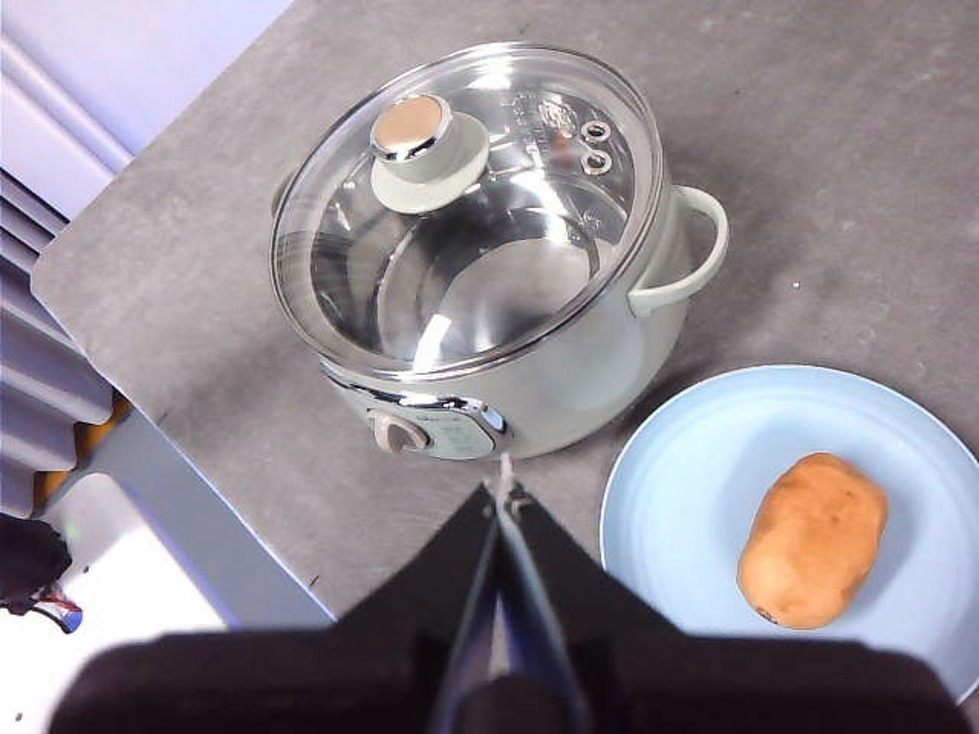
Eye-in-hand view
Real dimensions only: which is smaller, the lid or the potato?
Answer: potato
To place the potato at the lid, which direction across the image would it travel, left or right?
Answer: left
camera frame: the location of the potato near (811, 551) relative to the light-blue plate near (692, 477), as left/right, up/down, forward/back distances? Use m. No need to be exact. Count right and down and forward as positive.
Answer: 0.03, 0.02, -0.08
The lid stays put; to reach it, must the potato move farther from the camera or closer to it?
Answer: farther
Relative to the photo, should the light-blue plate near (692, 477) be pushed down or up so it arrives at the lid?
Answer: up
